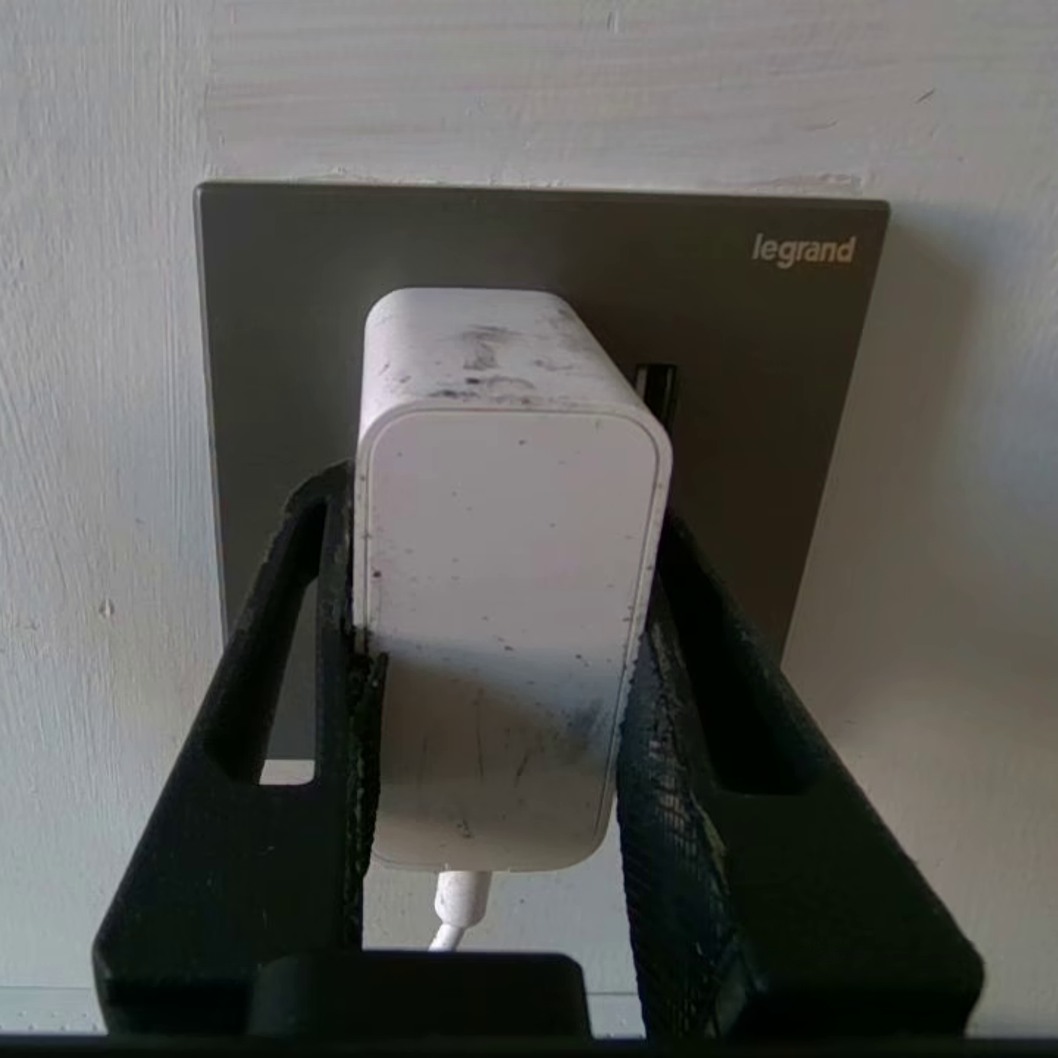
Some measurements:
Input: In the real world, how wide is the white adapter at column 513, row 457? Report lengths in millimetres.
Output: 30 millimetres
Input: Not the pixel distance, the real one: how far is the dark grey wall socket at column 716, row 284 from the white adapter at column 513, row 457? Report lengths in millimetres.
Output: 56 millimetres
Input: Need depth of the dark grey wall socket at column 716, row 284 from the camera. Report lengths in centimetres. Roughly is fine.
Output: 13 centimetres
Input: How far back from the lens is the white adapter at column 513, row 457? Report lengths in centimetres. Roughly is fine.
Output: 9 centimetres
